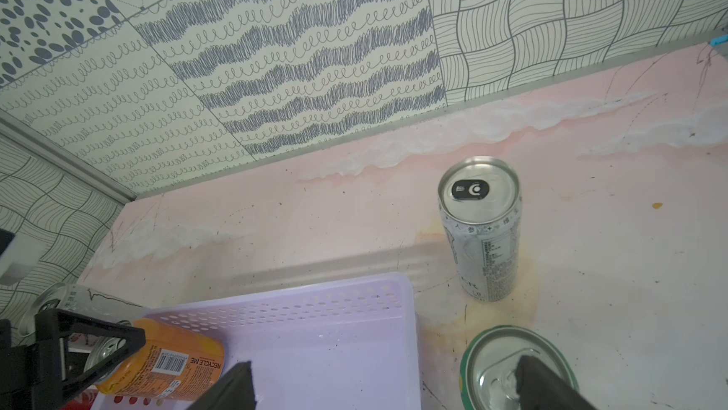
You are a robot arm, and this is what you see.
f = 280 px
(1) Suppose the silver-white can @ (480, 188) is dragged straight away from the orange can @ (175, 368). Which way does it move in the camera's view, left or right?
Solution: right
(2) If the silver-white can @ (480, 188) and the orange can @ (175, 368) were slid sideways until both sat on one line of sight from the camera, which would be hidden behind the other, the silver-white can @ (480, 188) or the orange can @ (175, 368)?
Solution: the orange can
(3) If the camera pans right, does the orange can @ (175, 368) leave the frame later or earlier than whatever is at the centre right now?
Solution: earlier
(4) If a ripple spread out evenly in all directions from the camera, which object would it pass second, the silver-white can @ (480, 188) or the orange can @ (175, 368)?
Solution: the orange can
